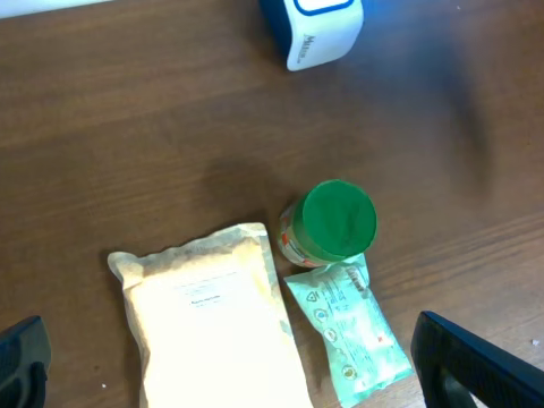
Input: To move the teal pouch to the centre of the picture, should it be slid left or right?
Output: Left
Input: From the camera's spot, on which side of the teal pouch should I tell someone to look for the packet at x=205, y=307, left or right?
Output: Left
